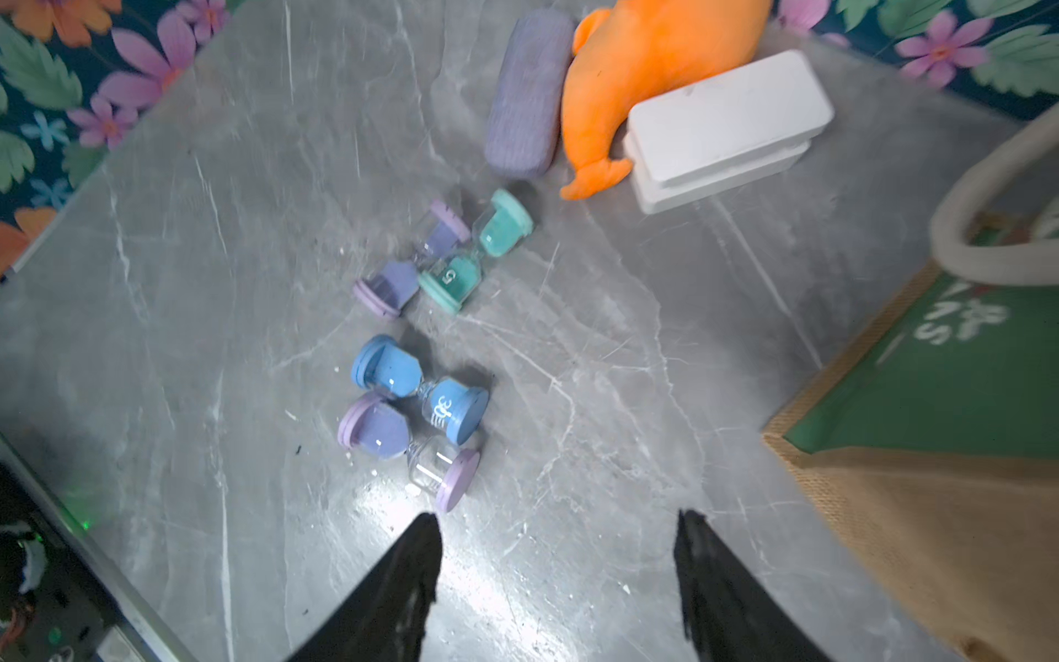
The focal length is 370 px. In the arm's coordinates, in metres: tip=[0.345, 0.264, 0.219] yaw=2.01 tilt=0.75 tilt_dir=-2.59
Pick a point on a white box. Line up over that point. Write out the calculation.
White box: at (748, 113)
Going straight down, the gripper lands at: (572, 471)
Error right in the picture ≈ 0.137 m
Error up in the picture ≈ 0.244 m
Picture right, in the arm's axes = (cos(yaw), sin(yaw)) = (cos(2.01), sin(2.01)) = (-0.425, 0.905)
Picture up, in the arm's axes = (-sin(yaw), cos(yaw)) = (-0.905, -0.425)
Move = error right × picture right + error up × picture up = 0.137 × (-0.425, 0.905) + 0.244 × (-0.905, -0.425) = (-0.279, 0.020) m
Goal = tip + move = (0.345, 0.264) + (-0.279, 0.020) = (0.066, 0.284) m
Distance to move = √((-0.279)² + 0.020²) = 0.280 m
Lined up before the move (within 0.02 m)? 0.280 ≥ 0.02, so no
